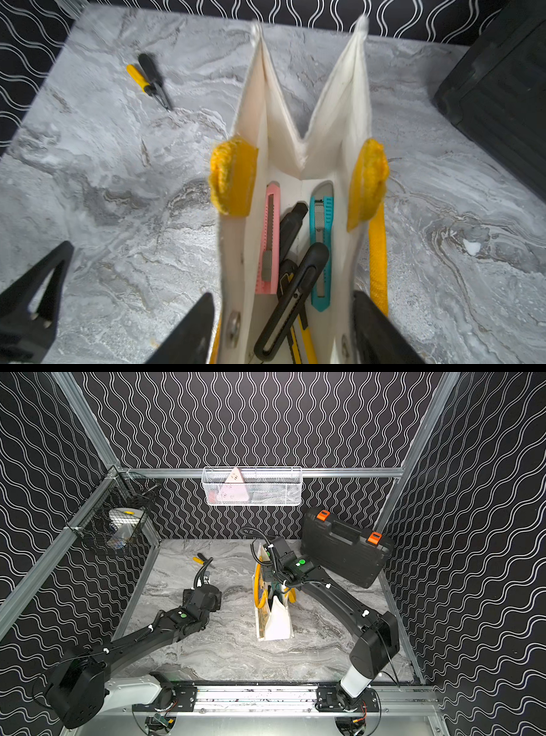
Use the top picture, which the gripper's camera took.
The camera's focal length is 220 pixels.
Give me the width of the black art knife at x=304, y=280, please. 3.0 centimeters
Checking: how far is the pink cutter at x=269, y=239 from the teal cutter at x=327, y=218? 8.4 centimeters
